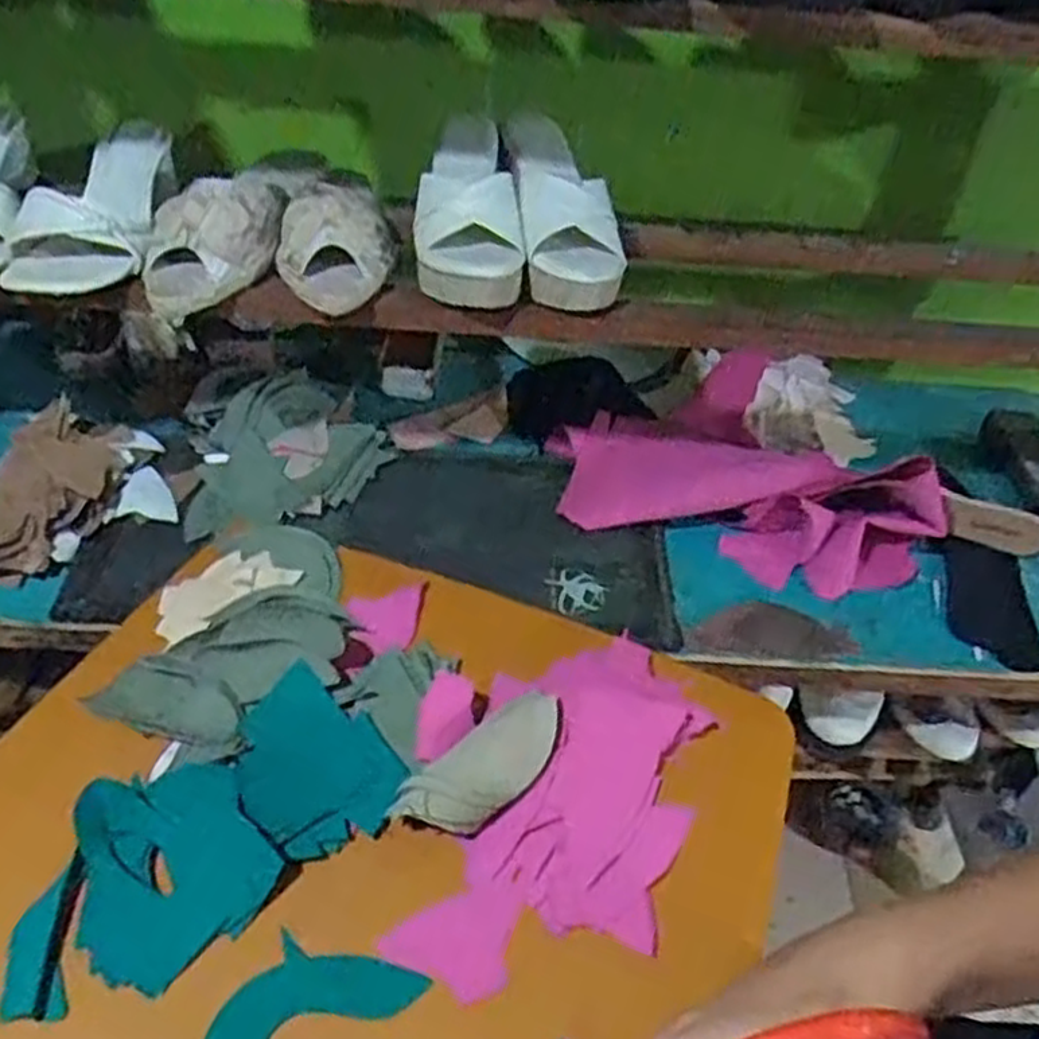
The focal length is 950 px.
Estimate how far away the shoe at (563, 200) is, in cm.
79.0
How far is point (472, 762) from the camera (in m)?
0.572
